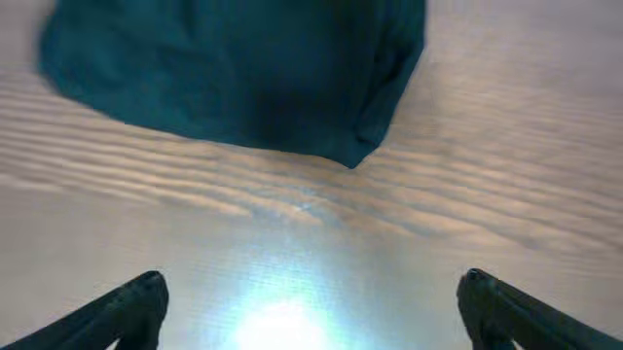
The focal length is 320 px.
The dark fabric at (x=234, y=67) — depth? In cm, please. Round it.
The dark fabric at (x=234, y=67) sits about 25 centimetres away.
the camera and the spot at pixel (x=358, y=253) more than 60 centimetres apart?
no
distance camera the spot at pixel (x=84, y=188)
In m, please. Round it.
About 0.27 metres from the camera.
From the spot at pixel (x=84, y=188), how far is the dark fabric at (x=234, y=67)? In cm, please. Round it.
roughly 17 centimetres
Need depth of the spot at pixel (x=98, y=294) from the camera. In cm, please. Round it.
I'd estimate 26 centimetres.
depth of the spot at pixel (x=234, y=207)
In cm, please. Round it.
The camera is 27 centimetres from the spot at pixel (x=234, y=207).
